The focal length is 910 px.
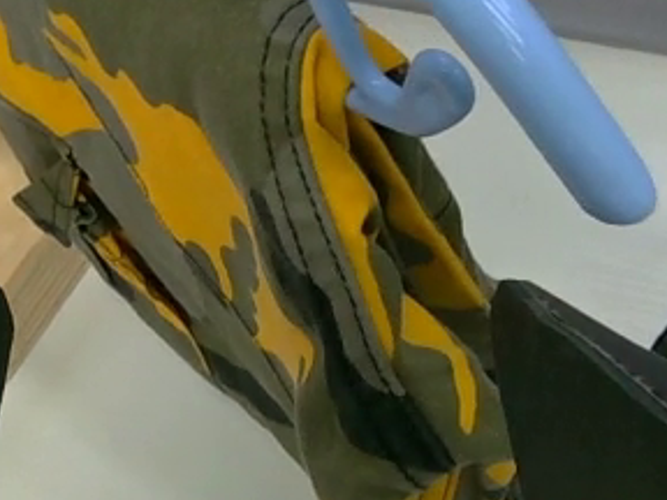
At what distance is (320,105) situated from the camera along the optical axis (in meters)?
0.179

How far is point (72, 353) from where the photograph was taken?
536mm

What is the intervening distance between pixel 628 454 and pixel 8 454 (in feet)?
1.547

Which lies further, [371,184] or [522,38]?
[371,184]

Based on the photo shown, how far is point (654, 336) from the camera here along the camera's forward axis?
0.481 meters

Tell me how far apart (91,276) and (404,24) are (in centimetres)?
27.9

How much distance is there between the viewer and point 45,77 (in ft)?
0.921

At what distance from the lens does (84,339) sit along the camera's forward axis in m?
0.540

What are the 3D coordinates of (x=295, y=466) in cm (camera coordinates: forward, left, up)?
(47.6, 2.1, -11.1)

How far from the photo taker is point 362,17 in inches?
25.70

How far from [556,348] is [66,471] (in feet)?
1.406

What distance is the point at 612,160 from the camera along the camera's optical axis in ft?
0.386

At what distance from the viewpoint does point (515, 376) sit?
14.0cm

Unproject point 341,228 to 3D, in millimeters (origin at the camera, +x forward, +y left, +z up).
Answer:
(189, -1, 5)

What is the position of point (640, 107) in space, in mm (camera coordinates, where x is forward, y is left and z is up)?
(558, -183, 86)

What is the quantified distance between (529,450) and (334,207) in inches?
2.76

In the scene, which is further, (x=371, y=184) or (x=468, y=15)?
(x=371, y=184)

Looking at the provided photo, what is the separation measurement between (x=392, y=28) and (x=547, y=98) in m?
0.542

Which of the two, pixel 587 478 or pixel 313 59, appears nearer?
pixel 587 478

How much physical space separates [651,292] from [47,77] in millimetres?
343

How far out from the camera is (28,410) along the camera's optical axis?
1.711 ft
